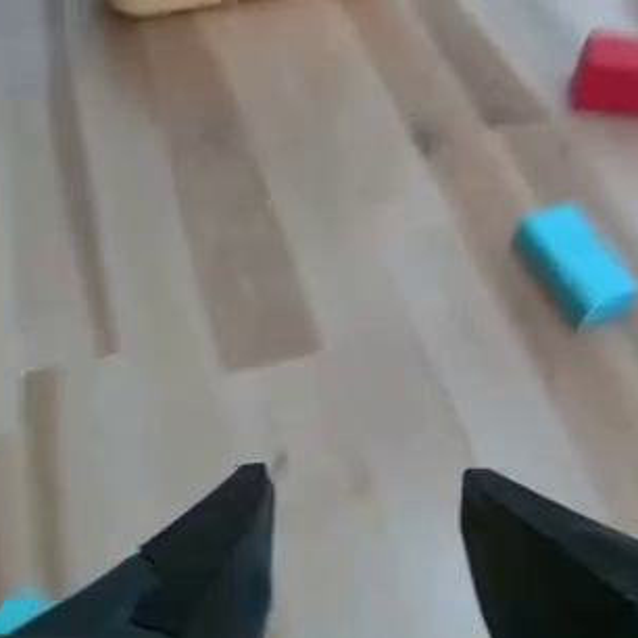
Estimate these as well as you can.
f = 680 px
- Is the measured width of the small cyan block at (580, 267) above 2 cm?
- yep
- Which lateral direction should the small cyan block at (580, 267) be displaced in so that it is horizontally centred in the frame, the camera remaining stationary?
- left
